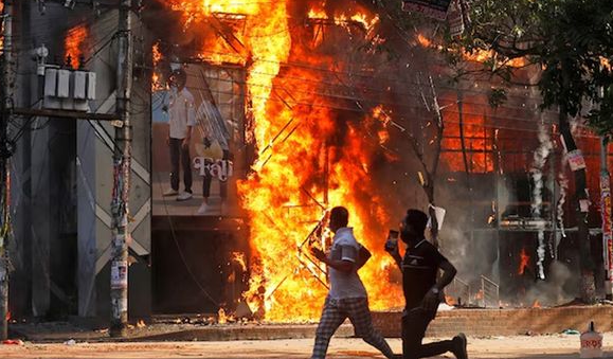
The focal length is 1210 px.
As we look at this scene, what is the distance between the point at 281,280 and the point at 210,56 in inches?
241

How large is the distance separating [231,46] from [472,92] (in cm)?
692

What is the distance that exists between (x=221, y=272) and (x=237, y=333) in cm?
546

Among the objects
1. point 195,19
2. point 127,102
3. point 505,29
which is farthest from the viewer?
point 195,19

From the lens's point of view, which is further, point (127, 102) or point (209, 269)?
point (209, 269)

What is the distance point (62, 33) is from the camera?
3000cm

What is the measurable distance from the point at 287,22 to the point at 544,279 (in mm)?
10112

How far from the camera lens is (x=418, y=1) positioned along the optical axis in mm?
14783

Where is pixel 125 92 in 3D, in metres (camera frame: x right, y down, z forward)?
(-3.78, -1.81, 25.25)

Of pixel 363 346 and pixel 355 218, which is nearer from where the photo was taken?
pixel 363 346

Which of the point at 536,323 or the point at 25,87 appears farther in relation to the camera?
the point at 25,87

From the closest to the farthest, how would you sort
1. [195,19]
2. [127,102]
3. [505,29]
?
[505,29]
[127,102]
[195,19]

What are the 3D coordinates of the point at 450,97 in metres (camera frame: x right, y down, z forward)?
(3.89, -2.20, 32.73)

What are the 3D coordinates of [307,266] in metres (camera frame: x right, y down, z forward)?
(0.03, 2.29, 31.91)

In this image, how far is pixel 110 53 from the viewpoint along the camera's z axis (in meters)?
29.1

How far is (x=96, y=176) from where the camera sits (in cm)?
2921

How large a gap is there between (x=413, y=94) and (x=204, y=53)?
19.2ft

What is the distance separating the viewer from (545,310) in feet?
87.5

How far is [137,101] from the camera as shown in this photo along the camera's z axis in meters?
29.3

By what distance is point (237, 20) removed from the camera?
102 ft

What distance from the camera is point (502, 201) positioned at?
33443 millimetres

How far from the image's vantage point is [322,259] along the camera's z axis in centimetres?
1152

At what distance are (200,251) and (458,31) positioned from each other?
43.9 feet
